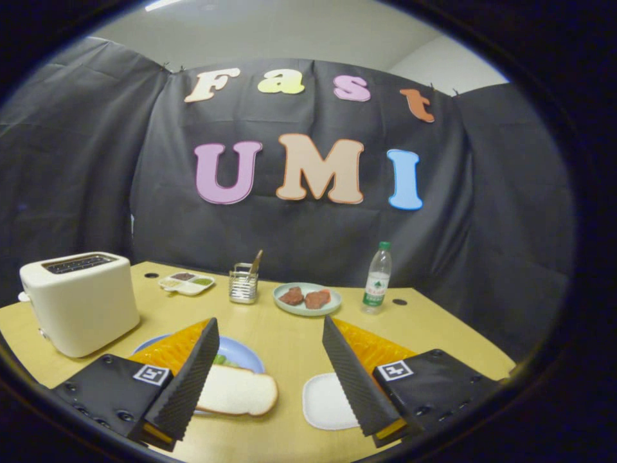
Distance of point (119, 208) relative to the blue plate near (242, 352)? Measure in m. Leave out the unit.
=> 0.918
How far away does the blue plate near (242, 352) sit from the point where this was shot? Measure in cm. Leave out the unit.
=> 27.8
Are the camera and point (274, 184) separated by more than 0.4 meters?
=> yes
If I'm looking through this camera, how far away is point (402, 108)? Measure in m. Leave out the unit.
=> 0.880
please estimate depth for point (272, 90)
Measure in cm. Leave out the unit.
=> 84.4
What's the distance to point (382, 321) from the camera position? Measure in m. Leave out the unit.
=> 0.476
